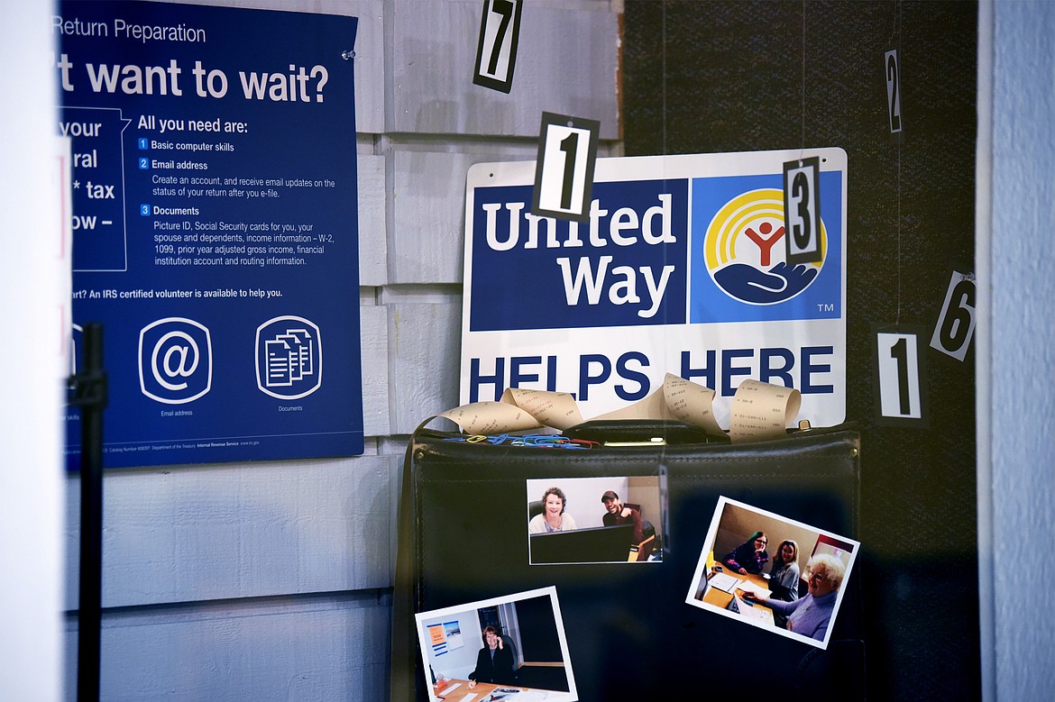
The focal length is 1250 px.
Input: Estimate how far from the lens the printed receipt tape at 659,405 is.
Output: 1.49 m or so.
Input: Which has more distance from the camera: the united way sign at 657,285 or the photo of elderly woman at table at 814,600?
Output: The united way sign.
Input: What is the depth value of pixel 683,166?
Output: I'd say 1.51 m.
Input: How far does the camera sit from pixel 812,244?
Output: Depth: 1.43 m.
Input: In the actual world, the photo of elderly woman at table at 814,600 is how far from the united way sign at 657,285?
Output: Approximately 0.43 m.
